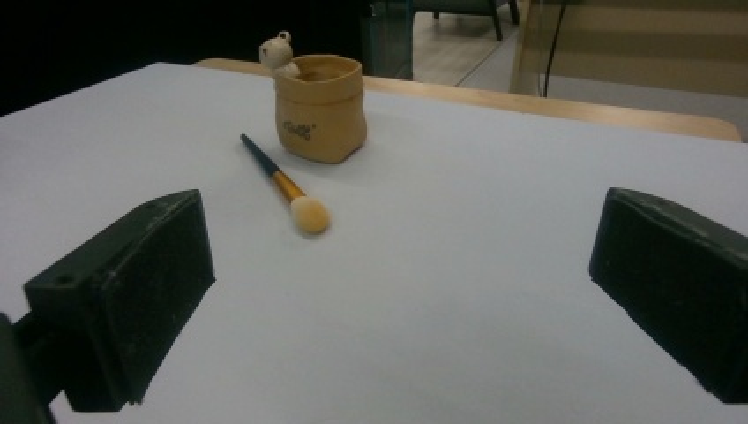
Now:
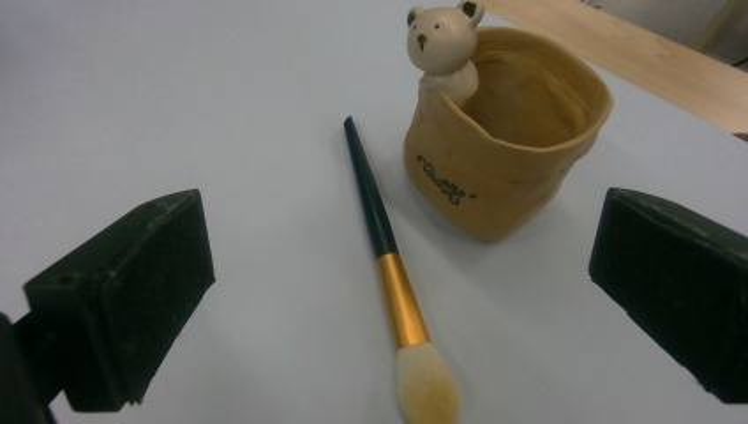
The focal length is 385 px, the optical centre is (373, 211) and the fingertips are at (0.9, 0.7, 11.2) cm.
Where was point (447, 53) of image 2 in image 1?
[277, 55]
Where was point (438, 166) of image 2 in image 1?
[293, 119]
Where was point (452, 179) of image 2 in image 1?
[301, 121]
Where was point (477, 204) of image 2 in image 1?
[318, 131]
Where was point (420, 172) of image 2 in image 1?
[287, 134]
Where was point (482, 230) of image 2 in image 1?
[330, 153]
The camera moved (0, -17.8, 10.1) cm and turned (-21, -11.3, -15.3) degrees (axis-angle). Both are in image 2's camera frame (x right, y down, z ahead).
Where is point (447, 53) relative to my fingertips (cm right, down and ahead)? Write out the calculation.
In image 1: (277, 55)
Lens distortion: small
With the camera's turn undone = (277, 55) rotated by (21, 11.3, 15.3) degrees = (417, -157)
Shift in y = -157 - 53 = -210 px
Pixels from centre = -157 - 211 = -368 px
Depth = (focal length * move down - pixels from centre * move ahead) / shift = (385 * (-17.8) - (-368) * 10.1) / (-210) = (-6853 - (-3716.8)) / (-210) = -3136.2 / (-210) = 14.9 cm
Right of the camera = (x - centre x) * depth / focal length = (447 - 373) * 14.9 / 385 = 2.9 cm
Down from the camera = (y - centre y) * depth / focal length = (53 - 211) * 14.9 / 385 = -6.1 cm
From the fingertips = (right, down, depth) - fingertips = (2.9, -6.1, 14.9) - (0.9, 0.7, 11.2) = (2.0, -6.8, 3.7) cm
Between the fingers? no
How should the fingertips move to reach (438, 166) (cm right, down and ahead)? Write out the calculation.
In image 1: (293, 119)
Lens distortion: small
With the camera's turn undone = (293, 119) rotated by (21, 11.3, 15.3) degrees = (415, -60)
Shift in y = -60 - 166 = -226 px
Pixels from centre = -60 - 211 = -271 px
Depth = (focal length * move down - pixels from centre * move ahead) / shift = (385 * (-17.8) - (-271) * 10.1) / (-226) = (-6853 - (-2737.1)) / (-226) = -4115.9 / (-226) = 18.2 cm
Right of the camera = (x - centre x) * depth / focal length = (438 - 373) * 18.2 / 385 = 3.1 cm
Down from the camera = (y - centre y) * depth / focal length = (166 - 211) * 18.2 / 385 = -2.1 cm
From the fingertips = (right, down, depth) - fingertips = (3.1, -2.1, 18.2) - (0.9, 0.7, 11.2) = (2.2, -2.8, 7.0) cm
Between the fingers? no
